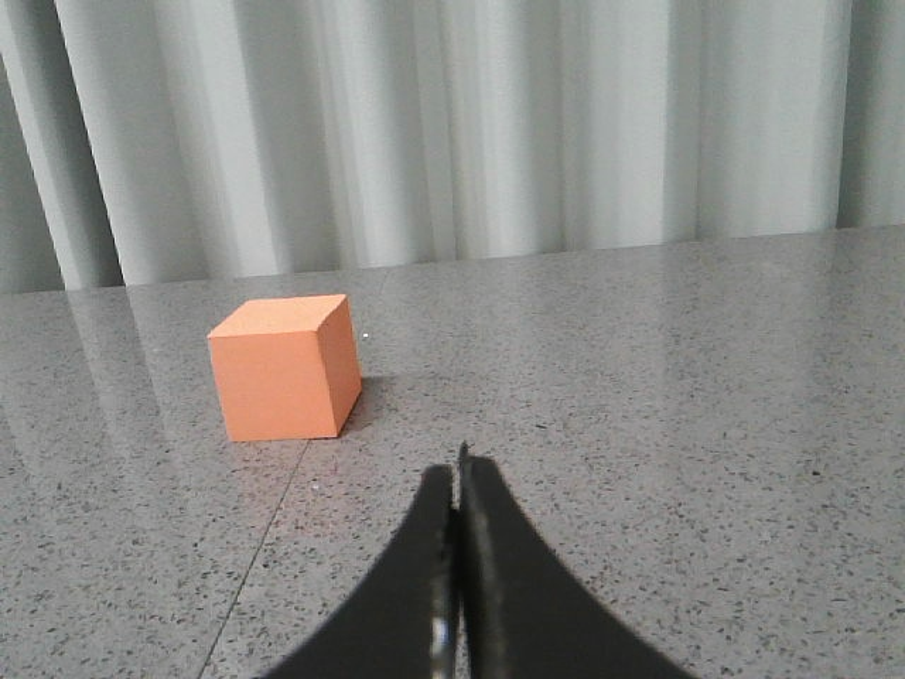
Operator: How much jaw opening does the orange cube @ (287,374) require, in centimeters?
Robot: 8.1 cm
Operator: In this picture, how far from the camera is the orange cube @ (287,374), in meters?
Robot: That's 0.363 m.
